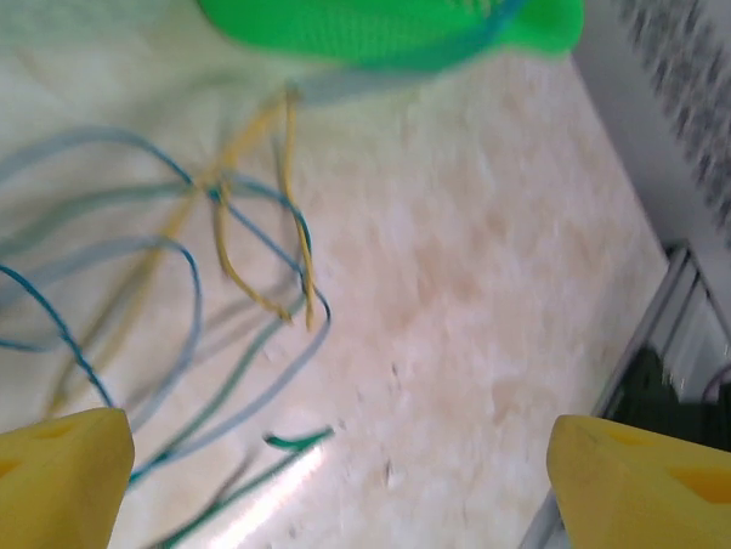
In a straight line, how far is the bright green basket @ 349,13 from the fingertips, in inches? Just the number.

7.7

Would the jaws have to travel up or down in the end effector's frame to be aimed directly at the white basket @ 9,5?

up

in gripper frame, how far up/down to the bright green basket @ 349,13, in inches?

up: 3.1

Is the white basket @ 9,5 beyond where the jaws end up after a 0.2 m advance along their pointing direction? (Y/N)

N

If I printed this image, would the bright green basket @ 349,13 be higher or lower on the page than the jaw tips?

higher

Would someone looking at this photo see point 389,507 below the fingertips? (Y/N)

Y

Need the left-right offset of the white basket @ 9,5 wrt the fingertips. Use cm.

left: 13.9

